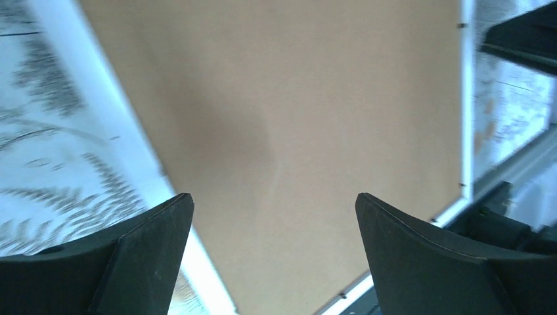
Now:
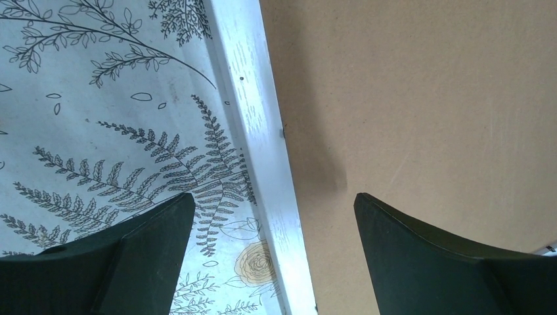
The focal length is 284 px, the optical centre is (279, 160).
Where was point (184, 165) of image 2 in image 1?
[89, 211]
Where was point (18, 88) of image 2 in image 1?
out of view
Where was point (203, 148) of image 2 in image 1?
[103, 194]
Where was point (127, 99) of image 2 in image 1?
[24, 167]
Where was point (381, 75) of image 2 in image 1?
[239, 113]
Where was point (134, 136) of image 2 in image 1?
[36, 195]
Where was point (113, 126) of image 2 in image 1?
[13, 191]
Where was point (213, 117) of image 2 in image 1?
[109, 168]
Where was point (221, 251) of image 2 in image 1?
hidden
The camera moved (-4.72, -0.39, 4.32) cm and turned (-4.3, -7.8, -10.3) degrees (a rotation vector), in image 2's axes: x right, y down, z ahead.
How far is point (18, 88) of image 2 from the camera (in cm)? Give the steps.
In image 1: out of view, so can't triangulate
Depth by eye ≈ 11.3 cm
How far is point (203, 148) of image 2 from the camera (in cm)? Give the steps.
In image 1: (103, 194)
Lens distortion: small
Without the rotation = (103, 194) rotated by (4.3, 7.8, 10.3) degrees = (152, 145)
Parallax in x = 152 − 203 = -51 px
Pixels from centre = 152 − 279 = -127 px
Depth = (focal length × move right − pixels from centre × move ahead) / parallax = (284 × (-4.72) − (-127) × 4.32) / (-51) = (-1340.48 − (-548.64)) / (-51) = -791.84 / (-51) = 15.5 cm
